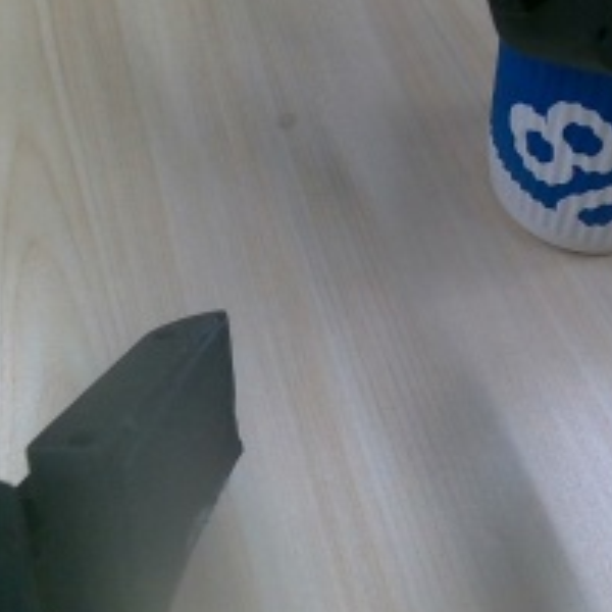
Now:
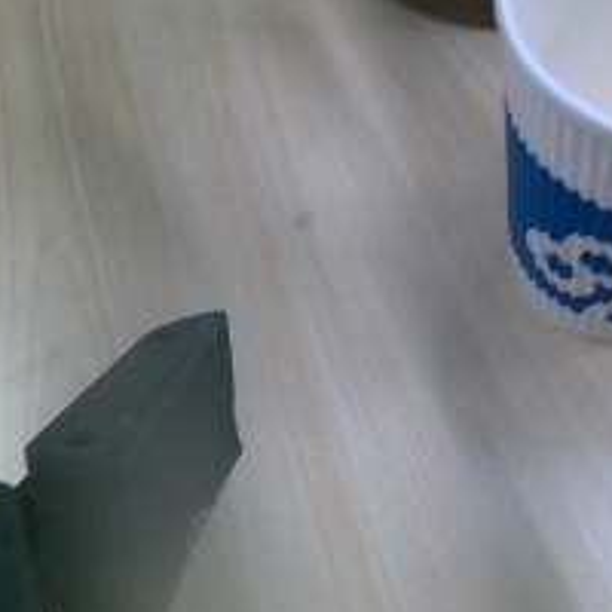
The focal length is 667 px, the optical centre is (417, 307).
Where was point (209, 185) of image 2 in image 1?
[188, 83]
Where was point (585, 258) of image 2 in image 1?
[568, 133]
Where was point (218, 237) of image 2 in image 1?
[197, 134]
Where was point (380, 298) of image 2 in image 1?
[362, 196]
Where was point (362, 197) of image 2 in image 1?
[345, 99]
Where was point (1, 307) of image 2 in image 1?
out of view
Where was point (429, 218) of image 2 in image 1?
[413, 121]
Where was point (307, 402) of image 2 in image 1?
[286, 295]
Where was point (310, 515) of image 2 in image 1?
[287, 403]
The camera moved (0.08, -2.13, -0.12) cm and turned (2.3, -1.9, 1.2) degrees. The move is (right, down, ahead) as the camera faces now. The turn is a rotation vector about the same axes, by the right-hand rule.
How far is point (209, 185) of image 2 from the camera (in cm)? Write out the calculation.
Match in image 1: (188, 83)
Lens distortion: small
Without the rotation = (188, 83) rotated by (-2.3, 1.9, -1.2) degrees = (211, 119)
Disparity in y = 119 − 185 = -66 px
Pixels from centre = 119 − 307 = -188 px
Depth = (focal length × move down − pixels from centre × move ahead) / disparity = (667 × (-2.13) − (-188) × (-0.12)) / (-66) = (-1420.71 − 22.56) / (-66) = -1443.27 / (-66) = 21.9 cm
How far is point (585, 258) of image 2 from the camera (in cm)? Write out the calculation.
Match in image 1: (568, 133)
Lens distortion: small
Without the rotation = (568, 133) rotated by (-2.3, 1.9, -1.2) degrees = (586, 157)
Disparity in y = 157 − 258 = -101 px
Pixels from centre = 157 − 307 = -150 px
Depth = (focal length × move down − pixels from centre × move ahead) / disparity = (667 × (-2.13) − (-150) × (-0.12)) / (-101) = (-1420.71 − 18) / (-101) = -1438.71 / (-101) = 14.2 cm
